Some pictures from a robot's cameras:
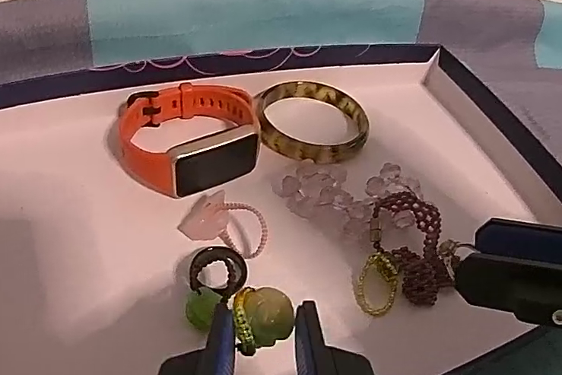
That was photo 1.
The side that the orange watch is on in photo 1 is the left.
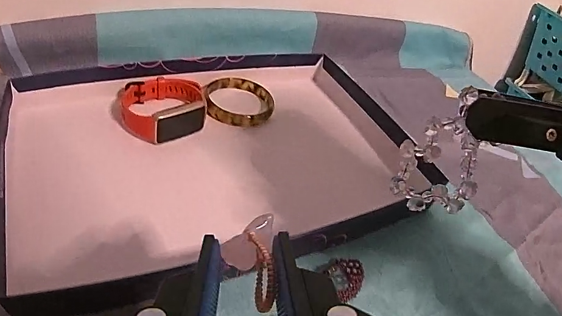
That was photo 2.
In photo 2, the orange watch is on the left.
